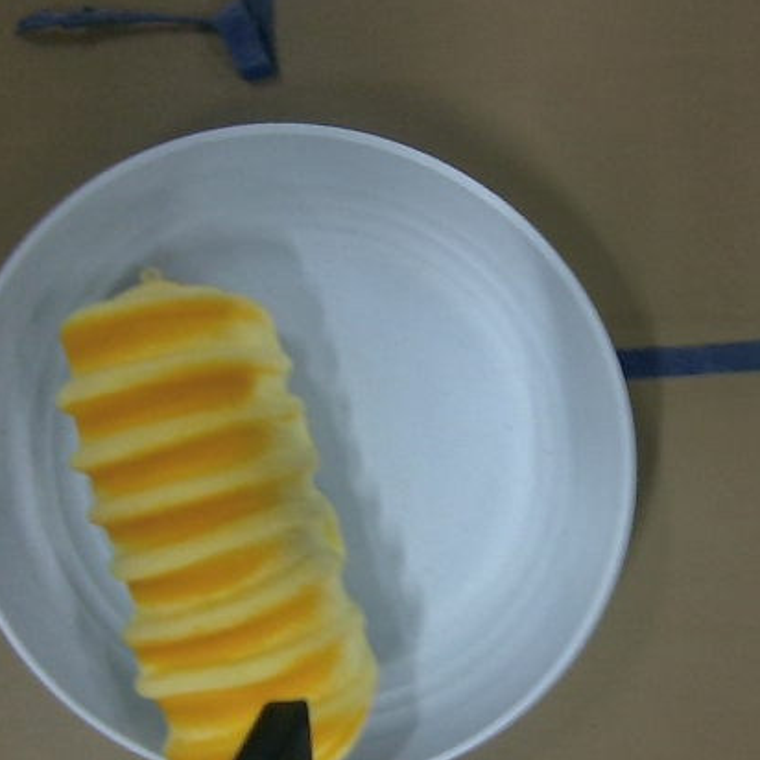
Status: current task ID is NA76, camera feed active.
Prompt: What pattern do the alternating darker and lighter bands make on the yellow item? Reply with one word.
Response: Stripes

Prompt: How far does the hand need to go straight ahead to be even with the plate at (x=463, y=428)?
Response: 0.117 metres or so.

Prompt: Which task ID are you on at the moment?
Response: Task ID NA76

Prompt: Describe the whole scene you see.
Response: I'm looking down at a round, pale plate on a brownish surface. A long, ridged item in yellow and orange, which looks like a bread roll, lies on the left side of the plate, with a dark tip poking into view at the bottom edge. Strips of blue material, probably tape, are on the surface at the upper left and on the right.

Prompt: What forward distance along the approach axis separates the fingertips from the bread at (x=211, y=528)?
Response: Approx. 0.071 metres.

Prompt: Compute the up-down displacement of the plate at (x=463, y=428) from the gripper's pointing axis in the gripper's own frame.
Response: It's 0.038 metres up.

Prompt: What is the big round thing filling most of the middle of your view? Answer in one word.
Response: Plate

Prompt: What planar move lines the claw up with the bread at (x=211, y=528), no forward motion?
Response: The offset is 0.089 metres left and 0.018 metres up.

